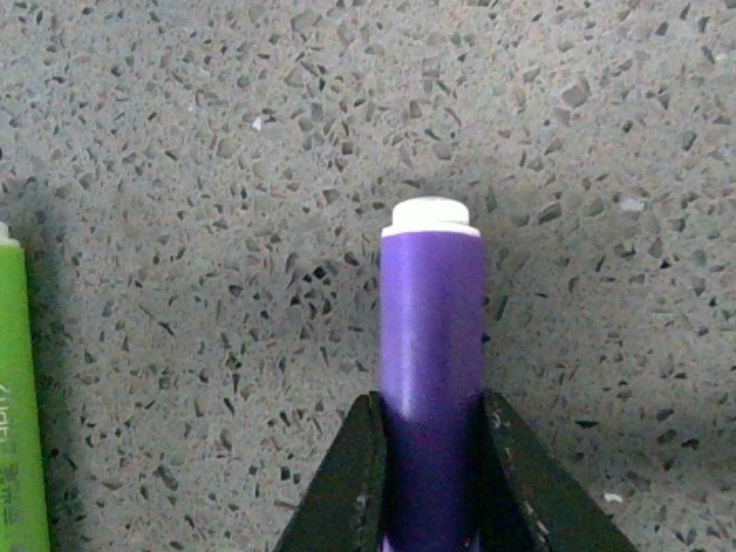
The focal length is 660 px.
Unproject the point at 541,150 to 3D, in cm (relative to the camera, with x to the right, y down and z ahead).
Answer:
(2.8, -2.0, 10.6)

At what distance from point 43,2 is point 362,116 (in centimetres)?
6.4

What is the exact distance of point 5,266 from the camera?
0.11 meters

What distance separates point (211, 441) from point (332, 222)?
0.04 metres

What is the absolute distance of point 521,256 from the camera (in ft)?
0.34

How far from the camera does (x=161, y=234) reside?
11.3cm

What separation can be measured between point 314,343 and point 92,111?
5.8 centimetres

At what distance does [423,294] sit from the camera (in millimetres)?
93

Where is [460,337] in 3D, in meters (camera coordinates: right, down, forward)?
(0.013, 0.009, 0.093)

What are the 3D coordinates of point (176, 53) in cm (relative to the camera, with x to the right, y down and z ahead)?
(-3.4, -3.9, 11.6)

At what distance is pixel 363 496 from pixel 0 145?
0.306ft

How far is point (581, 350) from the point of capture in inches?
4.03

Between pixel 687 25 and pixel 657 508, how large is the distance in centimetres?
7.5

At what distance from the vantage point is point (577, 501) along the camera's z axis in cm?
7.5

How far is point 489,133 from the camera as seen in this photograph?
107mm

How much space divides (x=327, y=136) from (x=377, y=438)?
5.1 cm

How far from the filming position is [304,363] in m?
0.11

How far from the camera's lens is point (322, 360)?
10.8 cm
